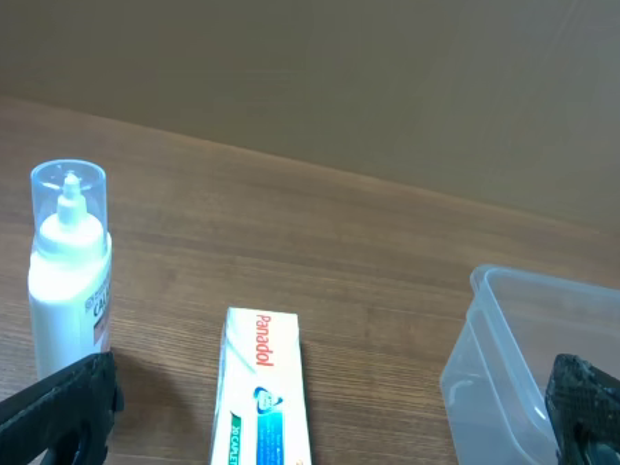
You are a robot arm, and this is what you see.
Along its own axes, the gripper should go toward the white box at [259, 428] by 0.040 m left and 0.132 m down.
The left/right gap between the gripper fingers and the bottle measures 0.118 m left.
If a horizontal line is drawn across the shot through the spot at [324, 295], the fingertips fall below it.
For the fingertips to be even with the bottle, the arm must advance 0.098 m.
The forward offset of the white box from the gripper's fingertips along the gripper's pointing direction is 0.093 m.
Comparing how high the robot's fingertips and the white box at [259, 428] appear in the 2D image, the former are higher.
